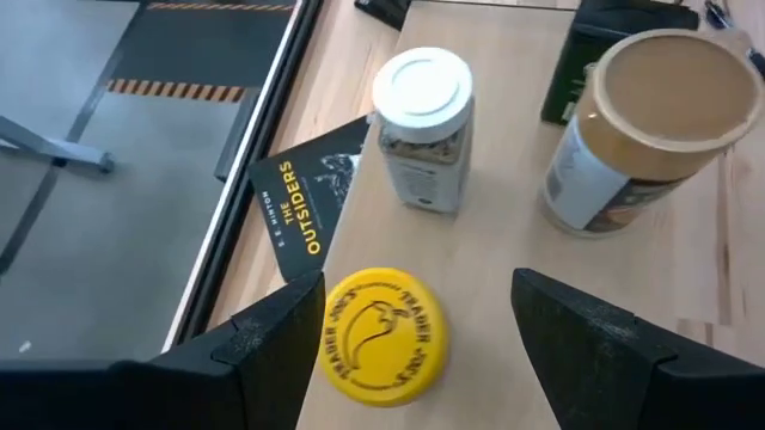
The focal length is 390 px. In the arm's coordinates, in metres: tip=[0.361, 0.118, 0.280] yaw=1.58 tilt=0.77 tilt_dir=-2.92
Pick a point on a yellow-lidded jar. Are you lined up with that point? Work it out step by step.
Yellow-lidded jar: at (385, 335)
Going straight down, the gripper lands at: (431, 305)
Gap right in the image ≈ -0.016 m
Gap up in the image ≈ -0.010 m
Image right, in the arm's axes = (cos(yaw), sin(yaw)) = (cos(1.58), sin(1.58)) = (-0.009, 1.000)
Image up, in the arm's axes = (-sin(yaw), cos(yaw)) = (-1.000, -0.009)
Move = gap right × image right + gap up × image up = -0.016 × (-0.009, 1.000) + (-0.010) × (-1.000, -0.009) = (0.010, -0.016) m
Target = tip + move = (0.361, 0.118) + (0.010, -0.016) = (0.371, 0.102) m
Length of the move = √(0.010² + (-0.016)²) = 0.019 m
Lined up (within 0.02 m)? 0.019 < 0.02, so yes
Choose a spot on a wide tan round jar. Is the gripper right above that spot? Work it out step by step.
Wide tan round jar: at (647, 120)
Going straight down, the gripper lands at: (431, 305)
Gap right in the image ≈ 0.087 m
Gap up in the image ≈ 0.067 m
Image right, in the arm's axes = (cos(yaw), sin(yaw)) = (cos(1.58), sin(1.58)) = (-0.009, 1.000)
Image up, in the arm's axes = (-sin(yaw), cos(yaw)) = (-1.000, -0.009)
Move = gap right × image right + gap up × image up = 0.087 × (-0.009, 1.000) + 0.067 × (-1.000, -0.009) = (-0.068, 0.086) m
Target = tip + move = (0.361, 0.118) + (-0.068, 0.086) = (0.293, 0.204) m
Length of the move = √((-0.068)² + 0.086²) = 0.110 m
Lined up (within 0.02 m)? 0.110 ≥ 0.02, so no
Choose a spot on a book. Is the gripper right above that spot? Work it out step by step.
Book: at (313, 204)
Going straight down, the gripper lands at: (431, 305)
Gap right in the image ≈ -0.141 m
Gap up in the image ≈ 0.154 m
Image right, in the arm's axes = (cos(yaw), sin(yaw)) = (cos(1.58), sin(1.58)) = (-0.009, 1.000)
Image up, in the arm's axes = (-sin(yaw), cos(yaw)) = (-1.000, -0.009)
Move = gap right × image right + gap up × image up = -0.141 × (-0.009, 1.000) + 0.154 × (-1.000, -0.009) = (-0.153, -0.142) m
Target = tip + move = (0.361, 0.118) + (-0.153, -0.142) = (0.208, -0.024) m
Length of the move = √((-0.153)² + (-0.142)²) = 0.209 m
Lined up (within 0.02 m)? 0.209 ≥ 0.02, so no
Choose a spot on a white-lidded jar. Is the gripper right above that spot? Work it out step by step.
White-lidded jar: at (423, 126)
Going straight down, the gripper lands at: (431, 305)
Gap right in the image ≈ 0.001 m
Gap up in the image ≈ 0.076 m
Image right, in the arm's axes = (cos(yaw), sin(yaw)) = (cos(1.58), sin(1.58)) = (-0.009, 1.000)
Image up, in the arm's axes = (-sin(yaw), cos(yaw)) = (-1.000, -0.009)
Move = gap right × image right + gap up × image up = 0.001 × (-0.009, 1.000) + 0.076 × (-1.000, -0.009) = (-0.076, 0.000) m
Target = tip + move = (0.361, 0.118) + (-0.076, 0.000) = (0.285, 0.118) m
Length of the move = √((-0.076)² + 0.000²) = 0.076 m
Lined up (within 0.02 m)? 0.076 ≥ 0.02, so no
